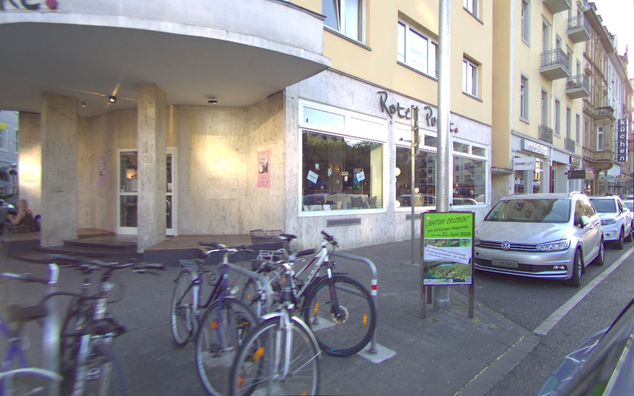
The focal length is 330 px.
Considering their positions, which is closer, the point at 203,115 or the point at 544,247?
the point at 544,247

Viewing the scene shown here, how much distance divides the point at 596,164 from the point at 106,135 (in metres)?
36.2

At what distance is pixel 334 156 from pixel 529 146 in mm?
10327

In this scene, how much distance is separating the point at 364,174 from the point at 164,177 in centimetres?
495

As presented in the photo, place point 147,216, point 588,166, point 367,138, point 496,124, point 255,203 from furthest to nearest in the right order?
1. point 588,166
2. point 496,124
3. point 367,138
4. point 255,203
5. point 147,216

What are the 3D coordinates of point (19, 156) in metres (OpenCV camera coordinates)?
(-8.15, -1.02, 9.13)

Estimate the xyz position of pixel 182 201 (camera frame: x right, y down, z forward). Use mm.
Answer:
(-3295, 173, 8264)

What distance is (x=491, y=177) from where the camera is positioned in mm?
16434

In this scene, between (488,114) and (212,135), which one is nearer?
(212,135)

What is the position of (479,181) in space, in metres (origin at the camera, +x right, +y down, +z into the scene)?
(7.36, -0.56, 14.45)

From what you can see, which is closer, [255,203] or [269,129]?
[269,129]

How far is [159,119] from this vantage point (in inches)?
271

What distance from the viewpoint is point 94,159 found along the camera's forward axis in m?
9.60

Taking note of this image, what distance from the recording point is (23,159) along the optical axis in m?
9.21

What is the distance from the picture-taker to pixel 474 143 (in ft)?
43.2

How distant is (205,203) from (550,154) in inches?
821

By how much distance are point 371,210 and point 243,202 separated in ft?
11.3

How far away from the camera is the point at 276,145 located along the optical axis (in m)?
7.35

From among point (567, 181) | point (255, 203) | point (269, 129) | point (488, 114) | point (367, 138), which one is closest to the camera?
point (269, 129)

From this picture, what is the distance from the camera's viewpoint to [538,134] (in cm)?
1837

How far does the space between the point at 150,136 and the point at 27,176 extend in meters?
5.47

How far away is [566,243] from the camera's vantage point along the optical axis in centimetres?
557

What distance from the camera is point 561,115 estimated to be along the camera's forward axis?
21910mm
